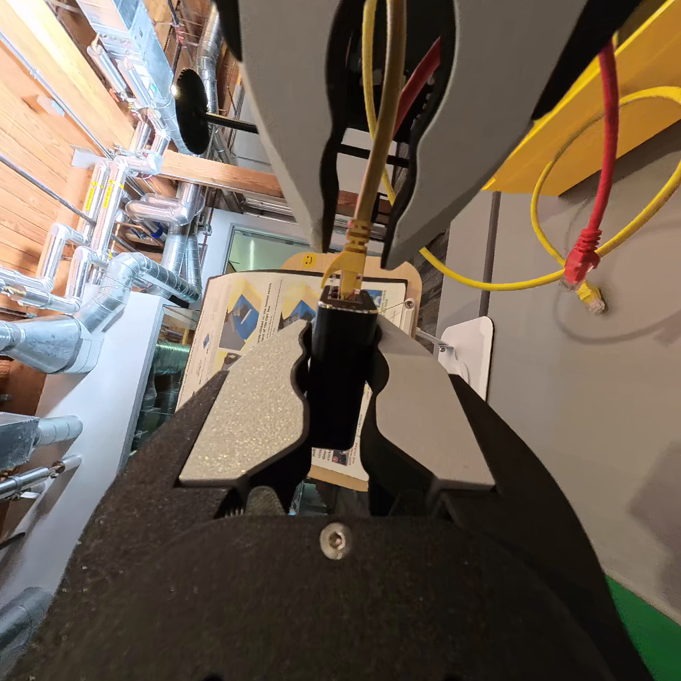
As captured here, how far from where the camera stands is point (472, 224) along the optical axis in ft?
1.827

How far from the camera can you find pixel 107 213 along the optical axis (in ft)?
7.945

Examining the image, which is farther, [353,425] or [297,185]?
[353,425]

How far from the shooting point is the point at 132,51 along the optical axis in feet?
6.931

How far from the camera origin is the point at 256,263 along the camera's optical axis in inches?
180.46

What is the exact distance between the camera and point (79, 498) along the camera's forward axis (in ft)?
7.813

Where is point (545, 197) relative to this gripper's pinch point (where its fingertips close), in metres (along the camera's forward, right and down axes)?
(0.230, 0.270, -0.178)

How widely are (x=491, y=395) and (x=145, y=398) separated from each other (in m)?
3.791

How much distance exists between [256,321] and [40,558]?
3432mm

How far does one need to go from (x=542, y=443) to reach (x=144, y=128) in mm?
3667

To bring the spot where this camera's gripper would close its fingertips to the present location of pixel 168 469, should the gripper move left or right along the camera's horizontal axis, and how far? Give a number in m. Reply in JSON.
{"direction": "left", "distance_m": 0.037}

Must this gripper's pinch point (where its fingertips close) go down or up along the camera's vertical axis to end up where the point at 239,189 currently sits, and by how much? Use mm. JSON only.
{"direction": "up", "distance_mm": 1518}

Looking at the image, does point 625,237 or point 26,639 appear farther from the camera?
point 26,639

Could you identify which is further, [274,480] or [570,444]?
[570,444]

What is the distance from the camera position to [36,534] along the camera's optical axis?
2320mm

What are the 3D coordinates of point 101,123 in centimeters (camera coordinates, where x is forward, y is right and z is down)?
(229.4, -191.5, -174.4)

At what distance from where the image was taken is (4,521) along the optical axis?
2.308 meters

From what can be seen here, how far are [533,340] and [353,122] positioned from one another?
249.8 centimetres

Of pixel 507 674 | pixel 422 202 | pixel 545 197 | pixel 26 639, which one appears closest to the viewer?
pixel 507 674

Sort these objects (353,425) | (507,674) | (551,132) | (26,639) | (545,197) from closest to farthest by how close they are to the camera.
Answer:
1. (507,674)
2. (353,425)
3. (551,132)
4. (545,197)
5. (26,639)

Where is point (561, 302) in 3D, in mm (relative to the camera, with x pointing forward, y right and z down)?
(320, 248, -43)

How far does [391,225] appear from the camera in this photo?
0.302ft

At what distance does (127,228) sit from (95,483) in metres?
2.727

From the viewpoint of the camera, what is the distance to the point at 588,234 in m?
0.174

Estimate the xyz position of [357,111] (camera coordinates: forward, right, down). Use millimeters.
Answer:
(2193, 129, -1760)

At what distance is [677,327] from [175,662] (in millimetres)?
330

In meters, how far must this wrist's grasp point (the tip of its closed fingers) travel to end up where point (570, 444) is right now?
0.285
